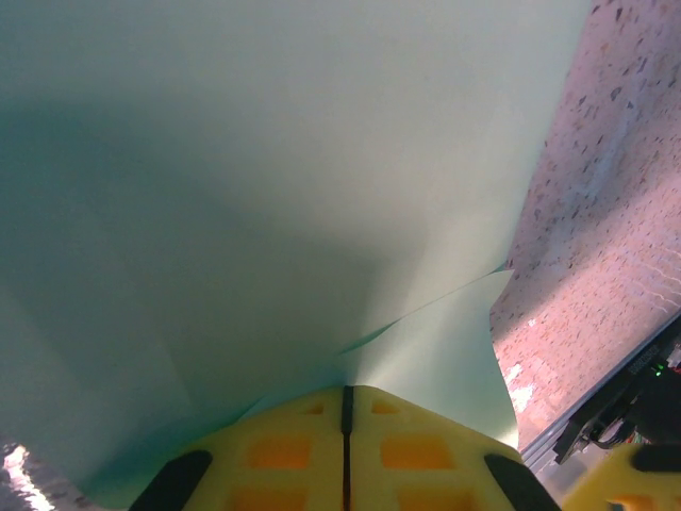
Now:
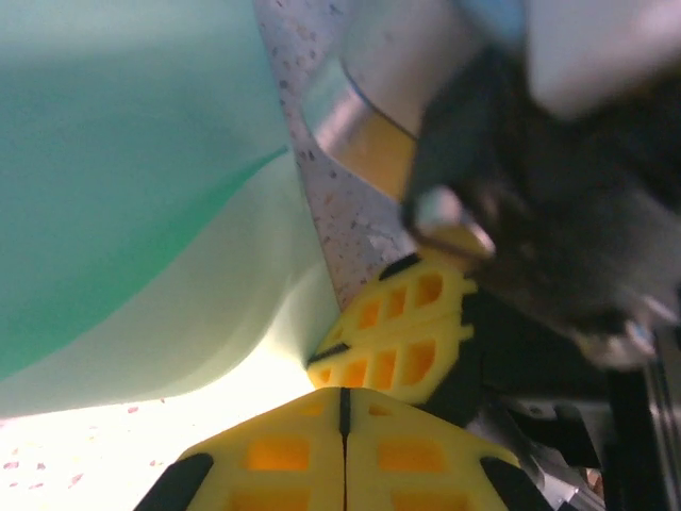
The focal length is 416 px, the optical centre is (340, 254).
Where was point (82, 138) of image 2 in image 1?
[385, 265]
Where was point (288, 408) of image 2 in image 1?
on the gripper
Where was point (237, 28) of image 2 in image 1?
[513, 166]
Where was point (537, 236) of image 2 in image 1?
moved
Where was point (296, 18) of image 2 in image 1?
[550, 155]
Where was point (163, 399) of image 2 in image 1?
hidden
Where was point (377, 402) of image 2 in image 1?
on the gripper
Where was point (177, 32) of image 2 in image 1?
[477, 174]
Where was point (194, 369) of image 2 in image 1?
hidden
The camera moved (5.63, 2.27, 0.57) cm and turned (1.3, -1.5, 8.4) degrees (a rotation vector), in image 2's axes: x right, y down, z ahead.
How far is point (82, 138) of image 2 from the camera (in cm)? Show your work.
Match in image 1: (385, 265)
Lens distortion: small
Without the rotation = (385, 265) rotated by (-1.3, 1.5, -8.4) degrees = (398, 267)
Parallax in x = 398 − 82 = 316 px
Pixels from centre = 398 − 340 = 58 px
Depth = (focal length × move right − pixels from centre × move ahead) / parallax = (416 × 5.63 − 58 × 0.57) / 316 = (2342.08 − 33.06) / 316 = 2309.02 / 316 = 7.3 cm
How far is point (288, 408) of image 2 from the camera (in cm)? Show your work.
Match in image 1: it moves with the camera, so can't triangulate
Depth ≈ 7.6 cm
